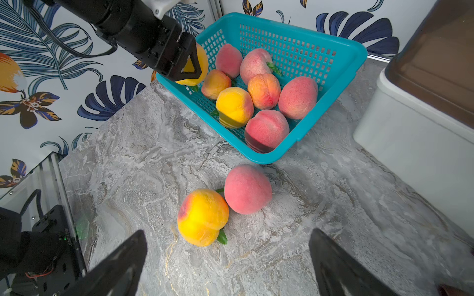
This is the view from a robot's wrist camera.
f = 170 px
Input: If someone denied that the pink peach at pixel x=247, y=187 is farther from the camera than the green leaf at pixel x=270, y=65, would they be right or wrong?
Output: right
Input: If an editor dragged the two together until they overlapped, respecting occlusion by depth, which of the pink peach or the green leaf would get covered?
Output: the green leaf
